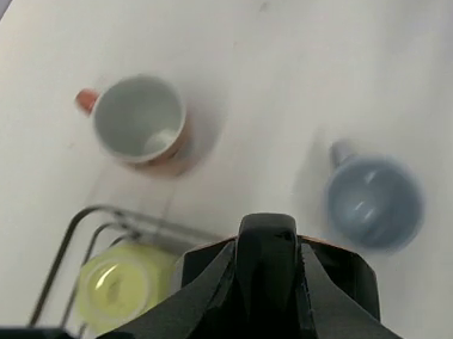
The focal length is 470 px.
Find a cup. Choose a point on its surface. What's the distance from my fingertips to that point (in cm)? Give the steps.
Where the fingertips would meet: at (270, 253), depth ~ 14.9 cm
Cup: at (374, 199), depth ~ 45.3 cm
Ahead = object depth - fingertip depth = 45.3 - 14.9 = 30.4 cm
Right of the fingertips ~ 8.9 cm
Down from the fingertips ~ -1.5 cm
Distance = sqrt(ahead**2 + right**2 + down**2) = sqrt(30.4**2 + 8.9**2 + (-1.5)**2) = 31.7 cm
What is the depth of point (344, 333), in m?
0.079
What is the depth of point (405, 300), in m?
0.466
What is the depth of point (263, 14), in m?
0.543
